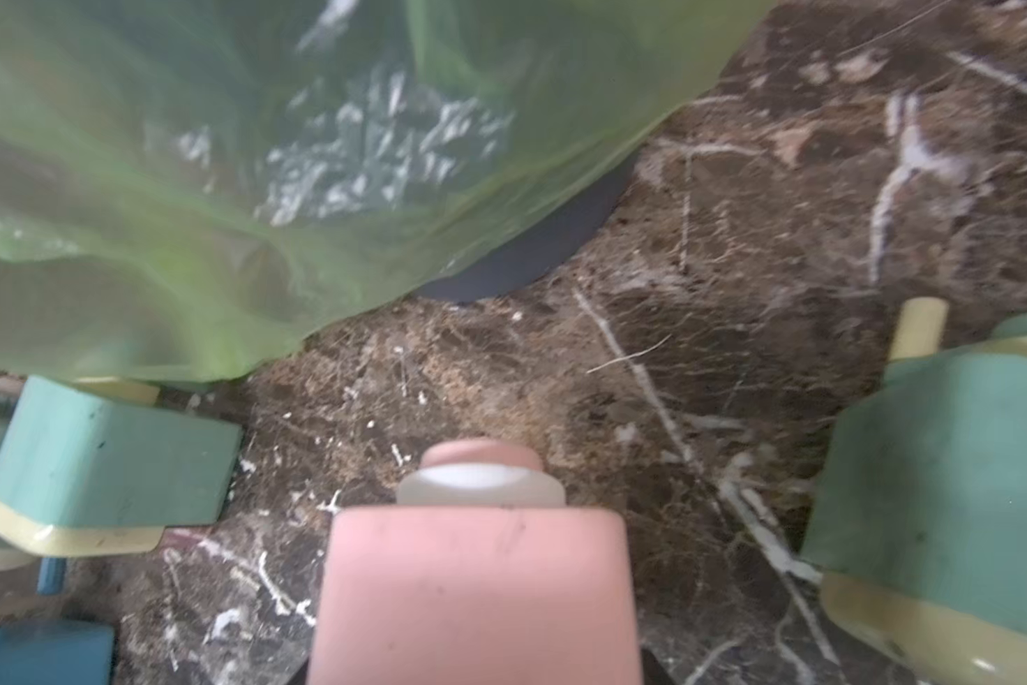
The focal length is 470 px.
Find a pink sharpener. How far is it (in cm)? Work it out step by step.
Position in the image: (479, 630)
Edge pixels: (315, 635), (637, 635)
Span in the image = 637 - 315 = 322 px
Actual span ~ 4.9 cm
Depth = focal length * actual span / span in the image = 470 * 4.9 / 322 = 7.2 cm
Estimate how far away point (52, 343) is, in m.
0.122
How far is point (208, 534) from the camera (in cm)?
25.1
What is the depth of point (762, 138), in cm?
19.1
